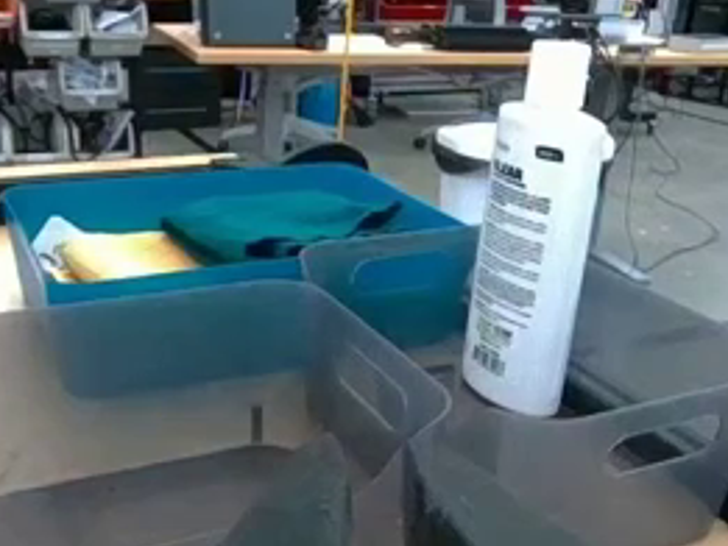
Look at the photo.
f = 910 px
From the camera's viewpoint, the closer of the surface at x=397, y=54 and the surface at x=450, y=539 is the surface at x=450, y=539.
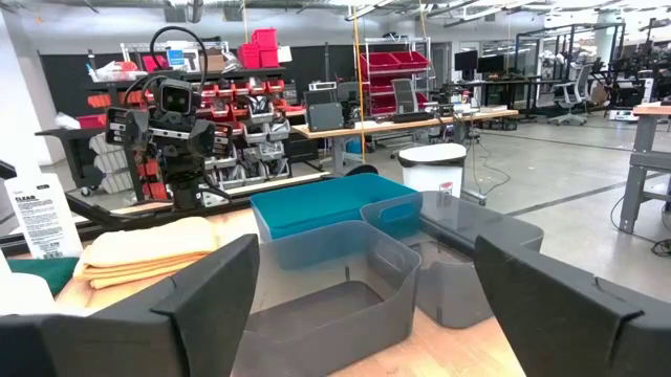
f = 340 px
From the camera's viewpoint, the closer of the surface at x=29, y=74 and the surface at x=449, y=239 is the surface at x=449, y=239.
